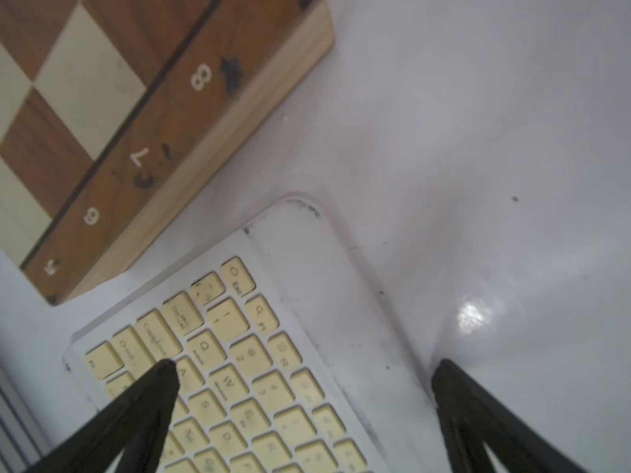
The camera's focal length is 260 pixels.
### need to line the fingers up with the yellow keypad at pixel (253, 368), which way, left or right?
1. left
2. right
1.

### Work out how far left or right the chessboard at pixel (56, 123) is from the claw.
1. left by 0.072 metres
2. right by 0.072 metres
1.

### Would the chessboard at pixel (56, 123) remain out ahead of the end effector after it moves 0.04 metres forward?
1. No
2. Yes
1.

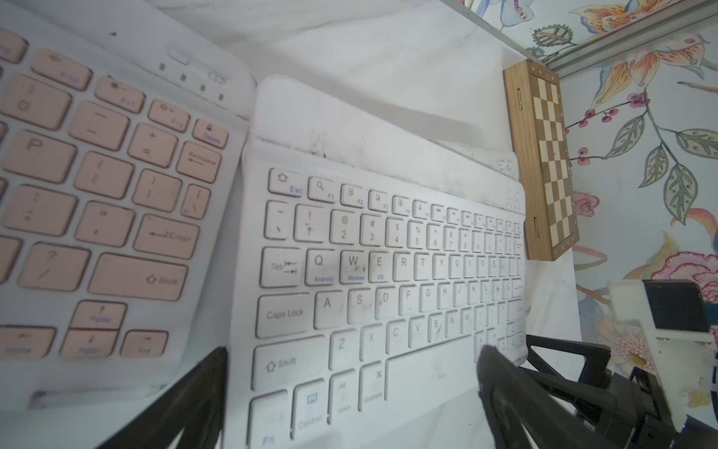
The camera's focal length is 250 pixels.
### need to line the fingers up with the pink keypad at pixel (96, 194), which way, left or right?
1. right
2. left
2.

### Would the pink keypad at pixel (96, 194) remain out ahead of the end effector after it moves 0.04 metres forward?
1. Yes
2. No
2.

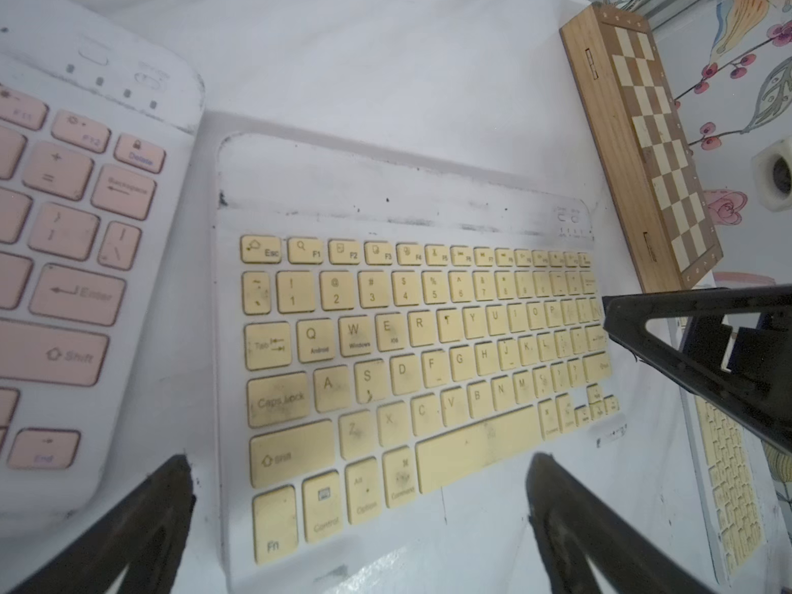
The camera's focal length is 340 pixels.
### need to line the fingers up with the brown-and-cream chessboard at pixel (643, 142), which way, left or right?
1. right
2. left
1.

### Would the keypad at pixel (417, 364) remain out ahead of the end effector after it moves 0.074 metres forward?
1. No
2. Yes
1.

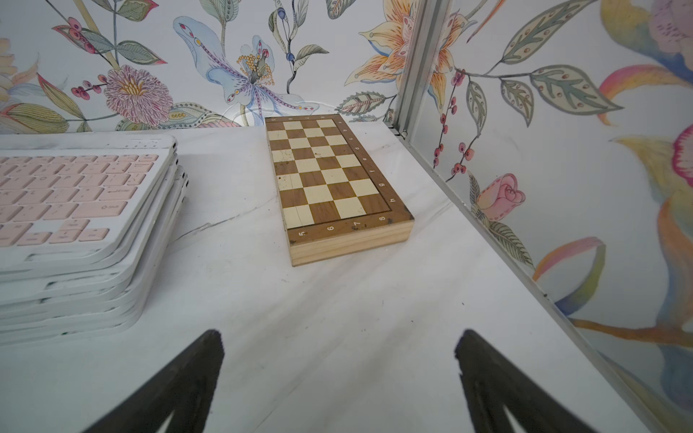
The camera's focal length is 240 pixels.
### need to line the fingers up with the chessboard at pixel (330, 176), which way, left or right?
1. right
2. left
2.

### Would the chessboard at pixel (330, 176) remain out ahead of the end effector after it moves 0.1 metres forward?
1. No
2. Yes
2.

